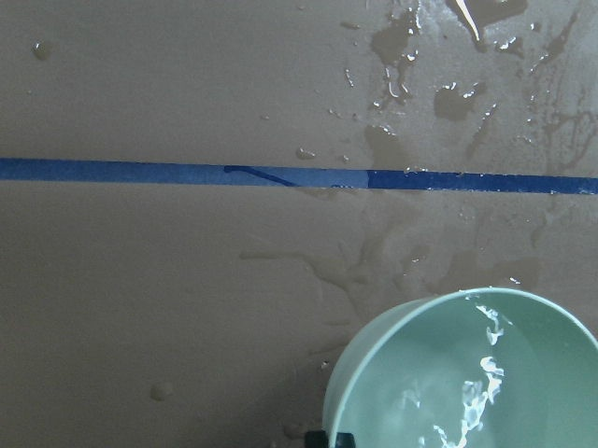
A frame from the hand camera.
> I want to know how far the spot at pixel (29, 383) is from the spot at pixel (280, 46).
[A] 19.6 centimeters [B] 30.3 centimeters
A
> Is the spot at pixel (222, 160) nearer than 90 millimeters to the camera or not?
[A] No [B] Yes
A
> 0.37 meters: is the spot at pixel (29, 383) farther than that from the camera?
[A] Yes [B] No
B
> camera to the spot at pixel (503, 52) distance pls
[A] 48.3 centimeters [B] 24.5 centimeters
B
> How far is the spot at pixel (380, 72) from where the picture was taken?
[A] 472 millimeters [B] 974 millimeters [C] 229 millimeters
C
